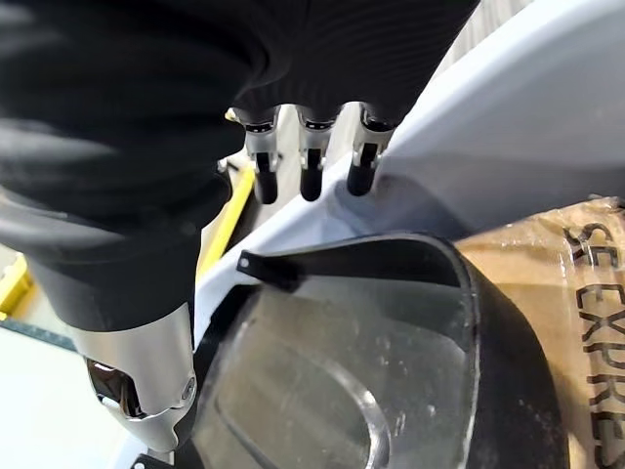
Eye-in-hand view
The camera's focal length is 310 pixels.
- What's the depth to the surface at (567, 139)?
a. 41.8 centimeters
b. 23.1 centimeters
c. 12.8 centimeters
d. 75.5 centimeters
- c
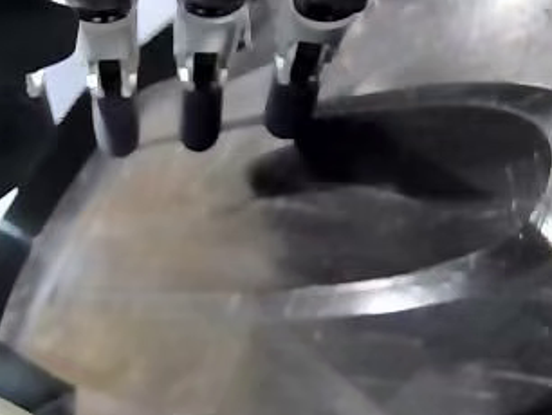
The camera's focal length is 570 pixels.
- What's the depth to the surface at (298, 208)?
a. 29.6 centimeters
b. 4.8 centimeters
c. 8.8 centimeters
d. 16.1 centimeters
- d
